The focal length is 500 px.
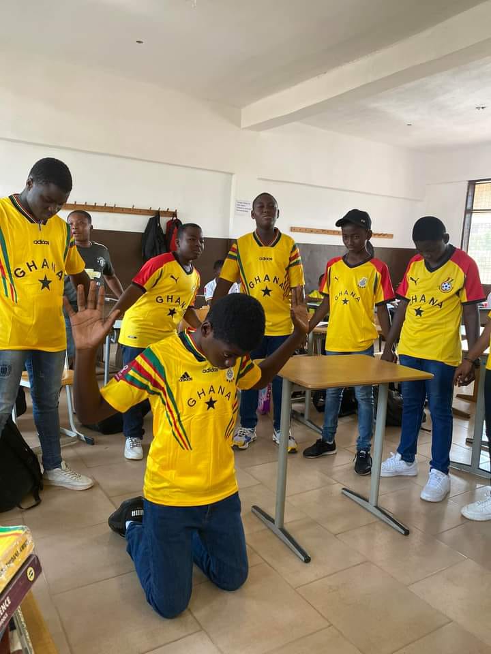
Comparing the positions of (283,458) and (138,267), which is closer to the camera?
(283,458)

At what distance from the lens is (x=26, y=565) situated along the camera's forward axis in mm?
825

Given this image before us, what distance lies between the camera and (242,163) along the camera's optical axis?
7.20 meters

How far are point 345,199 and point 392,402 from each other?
5.35 metres

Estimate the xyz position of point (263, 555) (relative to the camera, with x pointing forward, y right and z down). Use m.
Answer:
(2.16, 0.08, 0.99)

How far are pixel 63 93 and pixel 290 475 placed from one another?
4.99 m

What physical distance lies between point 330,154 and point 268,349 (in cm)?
582

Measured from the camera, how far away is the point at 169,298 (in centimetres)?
301

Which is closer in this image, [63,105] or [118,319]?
[118,319]

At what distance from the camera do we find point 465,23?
417 cm

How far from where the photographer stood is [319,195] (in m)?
8.23

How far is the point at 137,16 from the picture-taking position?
4480 millimetres

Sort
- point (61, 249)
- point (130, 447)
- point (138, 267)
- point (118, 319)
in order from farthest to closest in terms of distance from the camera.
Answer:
point (138, 267), point (118, 319), point (130, 447), point (61, 249)

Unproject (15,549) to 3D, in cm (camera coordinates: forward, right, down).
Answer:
(81, -37, 36)

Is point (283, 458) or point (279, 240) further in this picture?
point (279, 240)

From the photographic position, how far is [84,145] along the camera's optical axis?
5871 millimetres

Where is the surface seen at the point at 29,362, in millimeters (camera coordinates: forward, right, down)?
(2477, -1069, 174)

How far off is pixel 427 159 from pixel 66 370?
8.47 m

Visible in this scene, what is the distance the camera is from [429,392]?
283 centimetres

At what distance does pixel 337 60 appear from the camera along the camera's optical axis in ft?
17.3

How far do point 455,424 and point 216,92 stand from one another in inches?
193

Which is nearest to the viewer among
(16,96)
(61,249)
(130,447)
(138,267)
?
(61,249)

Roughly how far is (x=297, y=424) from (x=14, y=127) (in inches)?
172
